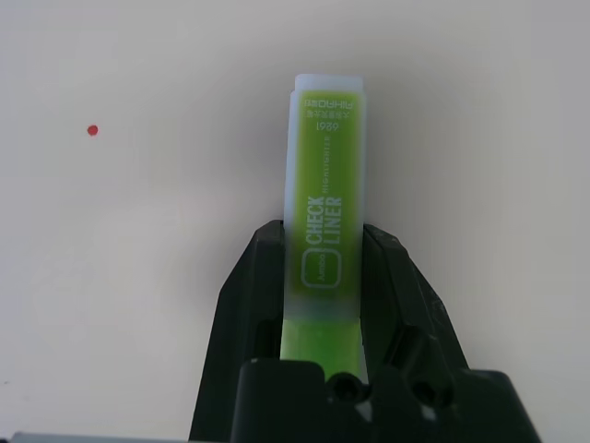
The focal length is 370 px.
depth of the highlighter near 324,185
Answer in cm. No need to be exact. approx. 11 centimetres
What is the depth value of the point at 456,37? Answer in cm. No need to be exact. approx. 12 centimetres
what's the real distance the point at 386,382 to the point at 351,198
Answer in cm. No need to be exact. approx. 6 centimetres
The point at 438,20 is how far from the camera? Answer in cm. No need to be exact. approx. 12 centimetres
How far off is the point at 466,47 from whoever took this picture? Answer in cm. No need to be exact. approx. 12 centimetres
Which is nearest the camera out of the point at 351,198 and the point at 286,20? the point at 351,198
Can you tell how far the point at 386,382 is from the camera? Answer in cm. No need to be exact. approx. 6 centimetres
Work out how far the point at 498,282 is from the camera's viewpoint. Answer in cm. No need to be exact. approx. 11 centimetres
